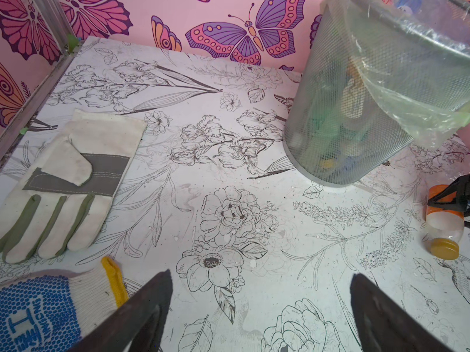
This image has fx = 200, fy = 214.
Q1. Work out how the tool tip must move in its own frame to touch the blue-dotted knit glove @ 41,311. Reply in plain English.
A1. Using the gripper's own axes, the move from the fingertips to the blue-dotted knit glove @ 41,311 is 258 millimeters to the left, 152 millimeters down and 75 millimeters forward.

